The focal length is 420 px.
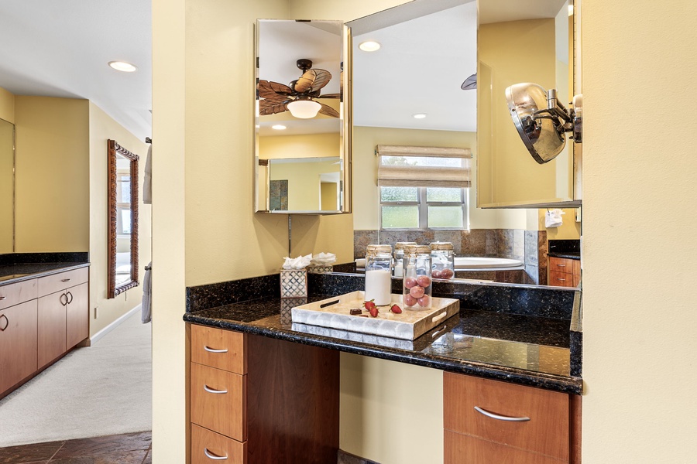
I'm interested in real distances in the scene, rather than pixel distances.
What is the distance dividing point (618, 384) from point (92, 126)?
4.83 metres

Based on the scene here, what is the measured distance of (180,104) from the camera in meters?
1.69

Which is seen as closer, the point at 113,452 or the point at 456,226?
the point at 456,226

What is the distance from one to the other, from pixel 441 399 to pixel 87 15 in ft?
9.43

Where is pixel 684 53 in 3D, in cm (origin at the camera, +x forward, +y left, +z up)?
(84, -67, 35)

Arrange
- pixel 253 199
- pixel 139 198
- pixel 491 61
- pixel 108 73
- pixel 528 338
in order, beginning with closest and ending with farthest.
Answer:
pixel 528 338 → pixel 491 61 → pixel 253 199 → pixel 108 73 → pixel 139 198

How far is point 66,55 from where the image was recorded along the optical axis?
10.2ft

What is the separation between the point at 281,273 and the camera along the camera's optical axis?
6.50 ft

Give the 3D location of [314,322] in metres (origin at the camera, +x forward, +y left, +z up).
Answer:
(1.44, 0.11, -0.31)

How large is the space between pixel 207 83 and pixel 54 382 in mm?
2902

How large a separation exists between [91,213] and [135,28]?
226 centimetres

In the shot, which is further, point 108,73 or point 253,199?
point 108,73

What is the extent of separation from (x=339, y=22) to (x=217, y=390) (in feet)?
5.48

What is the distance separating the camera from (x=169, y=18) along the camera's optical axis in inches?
67.7

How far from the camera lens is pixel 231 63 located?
187 cm

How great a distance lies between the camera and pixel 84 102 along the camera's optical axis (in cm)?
420

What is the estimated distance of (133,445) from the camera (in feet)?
7.62

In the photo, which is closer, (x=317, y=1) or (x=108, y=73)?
(x=317, y=1)

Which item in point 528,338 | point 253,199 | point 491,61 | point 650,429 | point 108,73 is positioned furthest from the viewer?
point 108,73

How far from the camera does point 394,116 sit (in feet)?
6.25

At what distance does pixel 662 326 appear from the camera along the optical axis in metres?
0.85

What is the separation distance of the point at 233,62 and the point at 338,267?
3.45 feet

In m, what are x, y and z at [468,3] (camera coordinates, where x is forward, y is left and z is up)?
(1.71, -0.48, 0.92)
